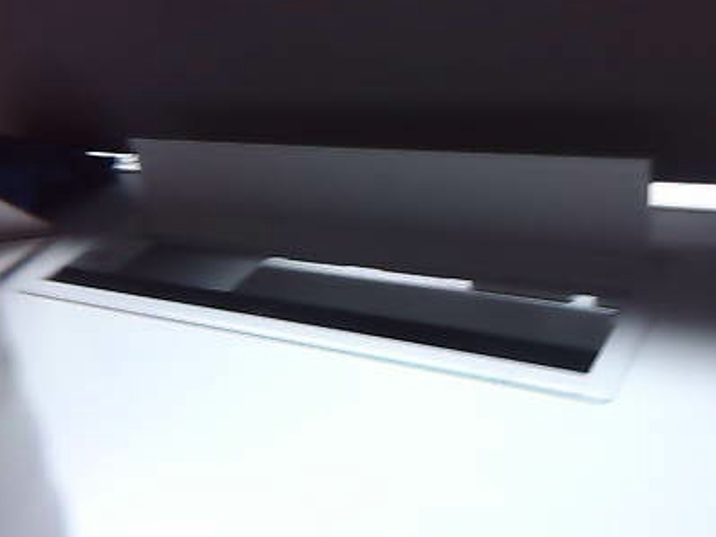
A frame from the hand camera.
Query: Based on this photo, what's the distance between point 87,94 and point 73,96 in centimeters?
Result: 1.8 centimeters
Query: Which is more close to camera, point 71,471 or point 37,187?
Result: point 71,471
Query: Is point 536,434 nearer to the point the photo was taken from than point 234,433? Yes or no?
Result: yes
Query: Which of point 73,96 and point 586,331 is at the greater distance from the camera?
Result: point 73,96
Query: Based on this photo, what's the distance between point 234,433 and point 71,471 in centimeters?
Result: 7.3 centimeters
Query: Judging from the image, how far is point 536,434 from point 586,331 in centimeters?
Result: 6.9 centimeters
